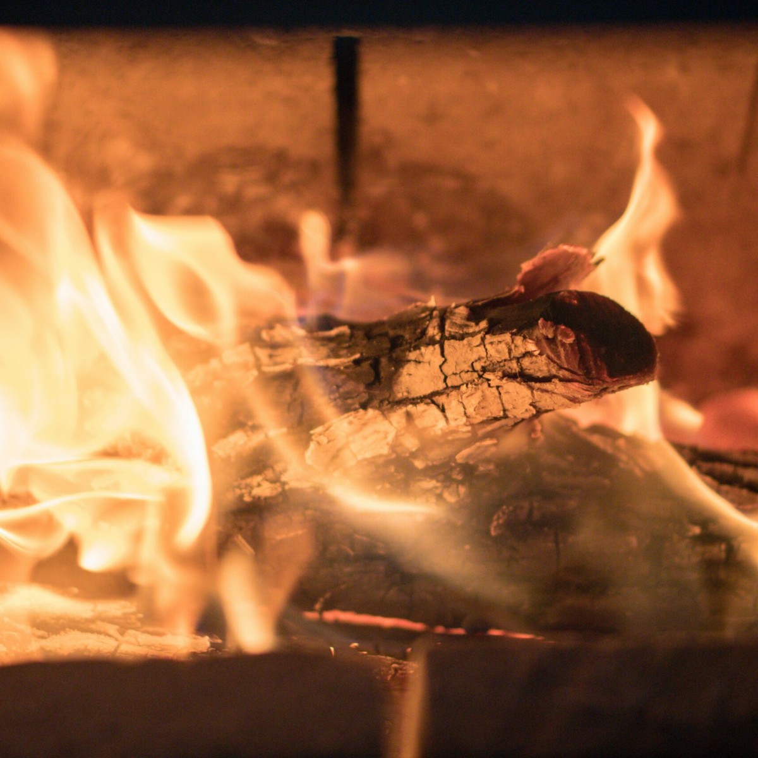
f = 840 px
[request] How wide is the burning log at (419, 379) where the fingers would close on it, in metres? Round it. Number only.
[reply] 0.08
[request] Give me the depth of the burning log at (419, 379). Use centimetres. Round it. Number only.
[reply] 45
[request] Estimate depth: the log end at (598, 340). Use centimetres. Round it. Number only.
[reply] 40
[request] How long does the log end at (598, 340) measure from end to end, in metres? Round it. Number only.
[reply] 0.06
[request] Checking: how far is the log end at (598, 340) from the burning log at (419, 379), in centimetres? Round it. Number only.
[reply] 10
